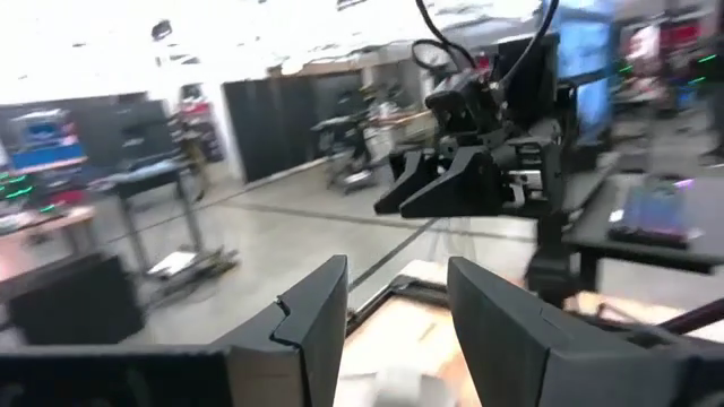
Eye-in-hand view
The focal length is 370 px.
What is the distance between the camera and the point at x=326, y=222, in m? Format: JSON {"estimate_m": 4.1}
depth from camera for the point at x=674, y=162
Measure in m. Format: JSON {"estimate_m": 3.9}
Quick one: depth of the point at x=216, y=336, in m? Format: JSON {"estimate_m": 2.4}
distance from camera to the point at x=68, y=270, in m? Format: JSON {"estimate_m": 2.3}
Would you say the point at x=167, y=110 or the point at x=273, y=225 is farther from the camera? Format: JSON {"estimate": "point at x=273, y=225"}
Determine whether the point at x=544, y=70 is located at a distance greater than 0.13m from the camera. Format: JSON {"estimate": true}
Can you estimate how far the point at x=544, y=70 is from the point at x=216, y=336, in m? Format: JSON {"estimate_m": 2.6}
